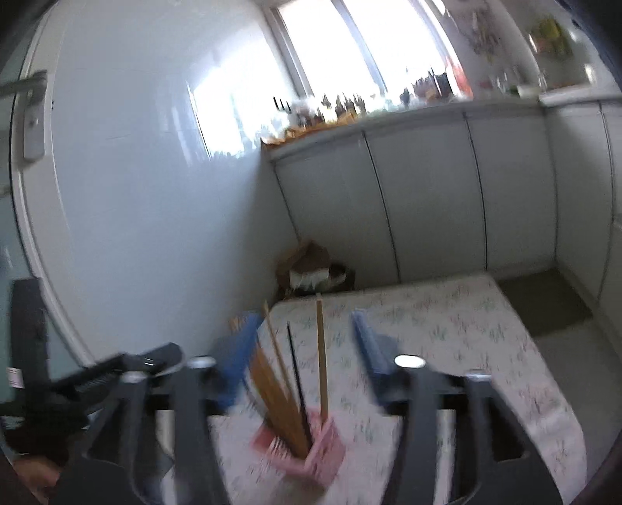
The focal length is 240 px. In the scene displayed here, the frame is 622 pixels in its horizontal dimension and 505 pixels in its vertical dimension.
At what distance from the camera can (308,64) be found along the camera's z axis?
4.251 ft

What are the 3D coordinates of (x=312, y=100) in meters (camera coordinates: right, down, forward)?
(0.036, -1.000, 1.285)

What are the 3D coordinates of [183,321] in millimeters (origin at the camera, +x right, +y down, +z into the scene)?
(-296, 152, 509)

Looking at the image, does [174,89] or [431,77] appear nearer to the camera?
[174,89]

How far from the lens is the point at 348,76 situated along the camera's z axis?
1245 millimetres

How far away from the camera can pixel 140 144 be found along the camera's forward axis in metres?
0.426

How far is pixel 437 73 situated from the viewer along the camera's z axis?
95.1 cm

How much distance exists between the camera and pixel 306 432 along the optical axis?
0.712ft

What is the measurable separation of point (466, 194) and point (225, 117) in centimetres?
93.2

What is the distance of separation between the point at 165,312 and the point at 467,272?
108.5 centimetres

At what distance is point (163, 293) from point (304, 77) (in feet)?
5.395

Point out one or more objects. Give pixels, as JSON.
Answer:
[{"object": "bright window", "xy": [350, 46]}]

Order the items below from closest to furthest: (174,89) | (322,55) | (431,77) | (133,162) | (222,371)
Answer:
1. (222,371)
2. (133,162)
3. (174,89)
4. (431,77)
5. (322,55)

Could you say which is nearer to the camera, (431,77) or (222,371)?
(222,371)

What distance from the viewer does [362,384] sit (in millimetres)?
348

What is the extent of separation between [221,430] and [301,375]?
0.183 meters

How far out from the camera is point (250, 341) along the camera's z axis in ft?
0.313

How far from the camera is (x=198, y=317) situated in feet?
1.811
